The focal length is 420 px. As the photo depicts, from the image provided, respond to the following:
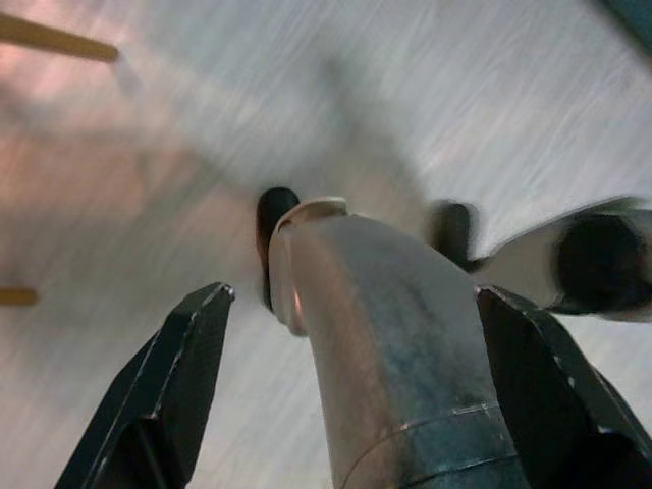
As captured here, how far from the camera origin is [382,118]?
2.073 feet

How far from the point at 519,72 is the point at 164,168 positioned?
0.569 m

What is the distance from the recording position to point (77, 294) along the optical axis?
58.0 centimetres

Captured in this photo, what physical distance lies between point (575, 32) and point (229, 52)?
557 millimetres

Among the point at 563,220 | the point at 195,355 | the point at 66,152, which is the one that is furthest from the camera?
the point at 66,152

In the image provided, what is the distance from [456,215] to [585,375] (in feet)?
1.952

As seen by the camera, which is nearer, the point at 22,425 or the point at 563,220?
the point at 563,220

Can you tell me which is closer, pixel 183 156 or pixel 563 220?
pixel 563 220

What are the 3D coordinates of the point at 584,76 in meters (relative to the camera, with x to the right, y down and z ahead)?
(0.429, -0.279, 0.690)

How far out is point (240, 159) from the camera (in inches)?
23.49

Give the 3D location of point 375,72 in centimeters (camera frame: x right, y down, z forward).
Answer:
(7.0, -25.6, 62.0)

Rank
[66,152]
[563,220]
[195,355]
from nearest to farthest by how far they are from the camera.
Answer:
[195,355] < [563,220] < [66,152]

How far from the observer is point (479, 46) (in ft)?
2.113

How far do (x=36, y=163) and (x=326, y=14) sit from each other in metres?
0.449

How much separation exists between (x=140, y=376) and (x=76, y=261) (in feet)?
1.942

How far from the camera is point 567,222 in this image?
36.2 cm

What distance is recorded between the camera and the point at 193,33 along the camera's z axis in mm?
561

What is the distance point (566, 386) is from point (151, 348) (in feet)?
0.251

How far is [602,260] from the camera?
32.3 cm

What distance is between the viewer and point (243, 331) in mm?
625

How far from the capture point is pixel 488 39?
0.646 metres

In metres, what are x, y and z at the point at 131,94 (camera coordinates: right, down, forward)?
(-0.266, -0.202, 0.558)

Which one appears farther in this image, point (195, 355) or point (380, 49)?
point (380, 49)
